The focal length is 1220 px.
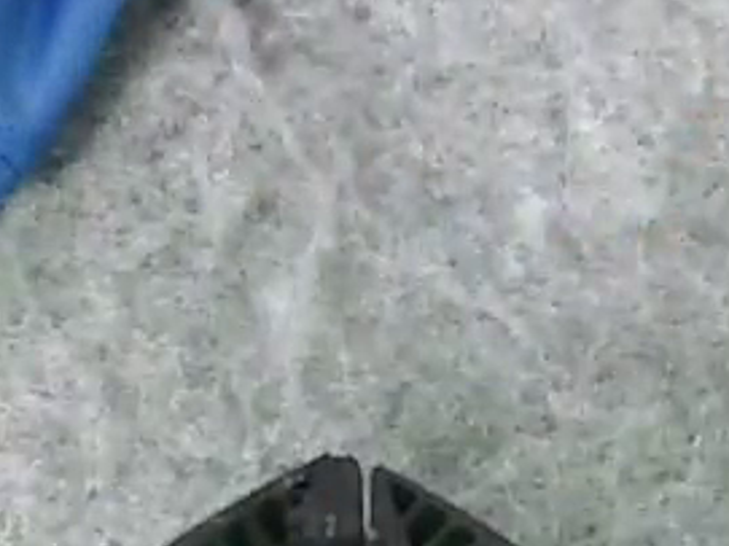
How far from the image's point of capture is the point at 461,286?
16.9cm

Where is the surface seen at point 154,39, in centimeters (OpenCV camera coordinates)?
(-3.1, -3.4, 18.1)

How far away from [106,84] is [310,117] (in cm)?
3.1

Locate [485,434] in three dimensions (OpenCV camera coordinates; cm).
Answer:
(1.6, 2.2, 16.6)

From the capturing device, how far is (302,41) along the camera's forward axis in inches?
7.03

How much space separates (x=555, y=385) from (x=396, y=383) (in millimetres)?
22

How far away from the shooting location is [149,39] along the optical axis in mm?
181

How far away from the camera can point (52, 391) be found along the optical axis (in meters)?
0.172

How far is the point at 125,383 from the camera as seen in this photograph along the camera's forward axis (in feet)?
0.563

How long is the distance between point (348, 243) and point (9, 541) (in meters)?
0.062

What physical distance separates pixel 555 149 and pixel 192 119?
0.172ft

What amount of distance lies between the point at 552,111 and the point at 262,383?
0.056m

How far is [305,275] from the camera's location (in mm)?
172

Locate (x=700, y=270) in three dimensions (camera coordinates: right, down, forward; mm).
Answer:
(46, 0, 167)

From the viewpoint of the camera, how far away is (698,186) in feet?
0.553

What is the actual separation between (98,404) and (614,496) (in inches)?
2.84

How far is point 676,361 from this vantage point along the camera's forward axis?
0.540 ft

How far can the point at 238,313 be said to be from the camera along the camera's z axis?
172 millimetres
